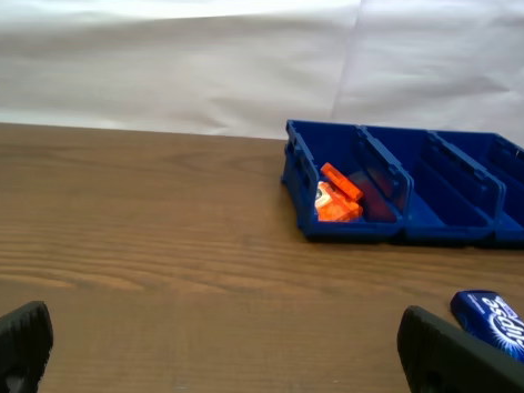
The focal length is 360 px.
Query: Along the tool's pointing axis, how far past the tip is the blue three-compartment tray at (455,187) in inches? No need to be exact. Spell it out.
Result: Thirteen inches.
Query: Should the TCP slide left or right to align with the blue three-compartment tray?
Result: Right.
